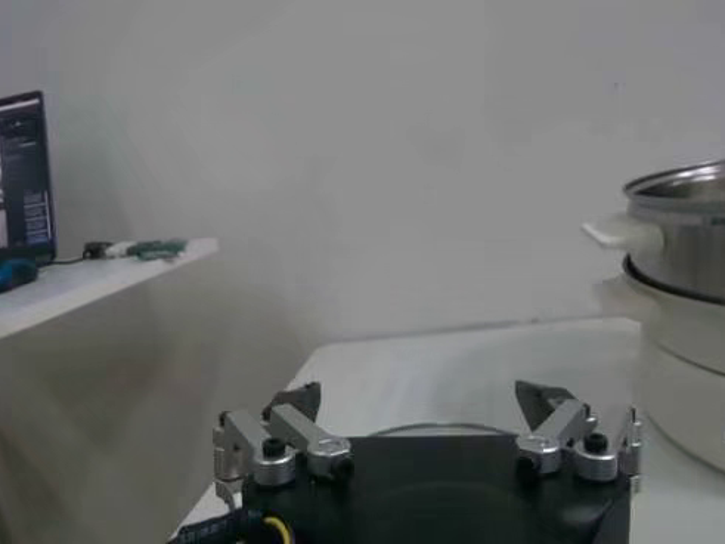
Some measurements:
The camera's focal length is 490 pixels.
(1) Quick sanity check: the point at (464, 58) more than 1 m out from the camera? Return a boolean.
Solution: False
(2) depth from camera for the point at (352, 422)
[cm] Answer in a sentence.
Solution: The point at (352, 422) appears at a camera distance of 55.1 cm.
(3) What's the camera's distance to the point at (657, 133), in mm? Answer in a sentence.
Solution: The distance between the lens and the point at (657, 133) is 631 mm.
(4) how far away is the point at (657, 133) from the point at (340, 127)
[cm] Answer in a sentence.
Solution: The actual distance between the point at (340, 127) and the point at (657, 133) is close to 44.5 cm.
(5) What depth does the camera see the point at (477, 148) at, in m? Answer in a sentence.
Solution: The camera sees the point at (477, 148) at a depth of 0.690 m.
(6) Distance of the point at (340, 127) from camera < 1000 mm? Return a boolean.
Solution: True
